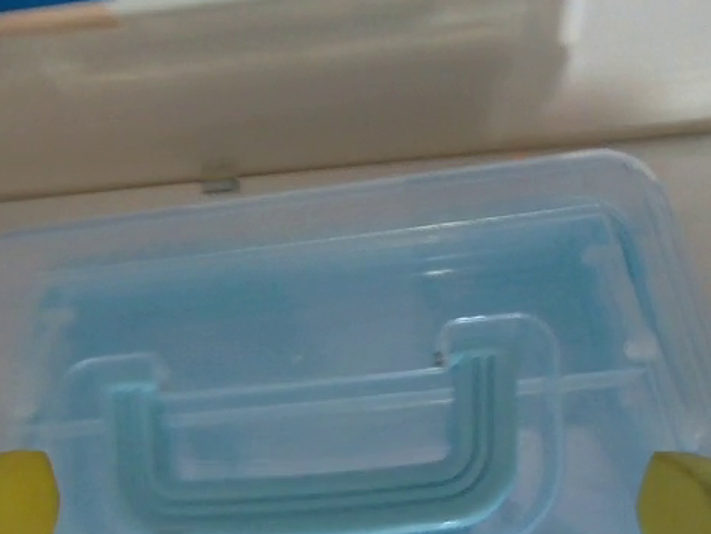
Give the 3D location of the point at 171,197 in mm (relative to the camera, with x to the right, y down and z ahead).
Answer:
(-117, -44, 372)

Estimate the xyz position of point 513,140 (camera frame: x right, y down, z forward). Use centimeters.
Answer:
(9.6, -7.7, 36.2)

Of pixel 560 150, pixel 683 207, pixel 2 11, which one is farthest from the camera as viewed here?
pixel 560 150

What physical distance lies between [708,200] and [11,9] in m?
0.37

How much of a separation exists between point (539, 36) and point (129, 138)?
23.2 centimetres

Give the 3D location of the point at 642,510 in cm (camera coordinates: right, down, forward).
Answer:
(4.7, 4.0, 9.6)

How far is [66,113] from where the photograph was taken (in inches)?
12.65

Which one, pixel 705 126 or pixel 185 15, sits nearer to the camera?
pixel 185 15

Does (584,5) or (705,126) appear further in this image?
(705,126)

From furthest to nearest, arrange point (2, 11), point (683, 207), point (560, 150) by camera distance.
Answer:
point (560, 150)
point (683, 207)
point (2, 11)

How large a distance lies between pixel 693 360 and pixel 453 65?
0.19m

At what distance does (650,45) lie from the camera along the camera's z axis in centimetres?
29.8

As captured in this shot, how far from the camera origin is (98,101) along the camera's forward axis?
12.36 inches

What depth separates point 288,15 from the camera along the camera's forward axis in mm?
270

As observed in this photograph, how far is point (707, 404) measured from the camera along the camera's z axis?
283 millimetres

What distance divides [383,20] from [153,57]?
0.374ft

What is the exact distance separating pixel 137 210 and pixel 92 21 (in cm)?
13.0

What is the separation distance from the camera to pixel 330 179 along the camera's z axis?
367 mm

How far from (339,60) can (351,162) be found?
0.09 meters

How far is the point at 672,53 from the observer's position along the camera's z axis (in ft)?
0.99

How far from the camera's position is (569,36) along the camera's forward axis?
0.29 metres

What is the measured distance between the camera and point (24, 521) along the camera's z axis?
0.09 m

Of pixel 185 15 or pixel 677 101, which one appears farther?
pixel 677 101
